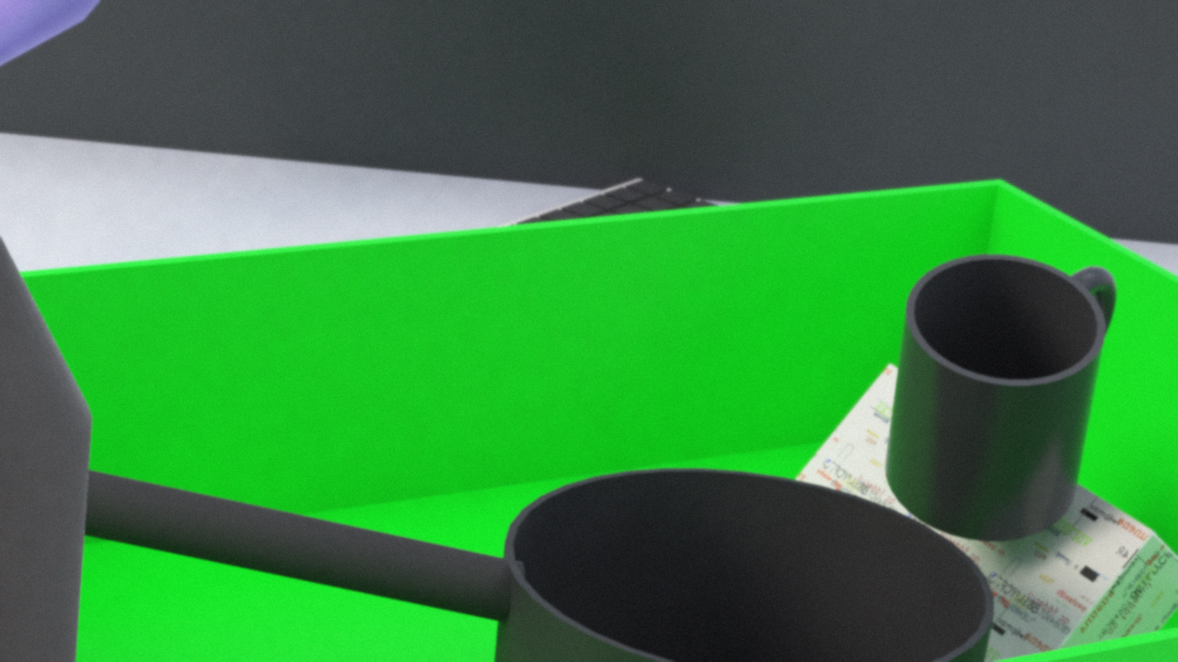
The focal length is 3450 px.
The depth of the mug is 1.2 metres.
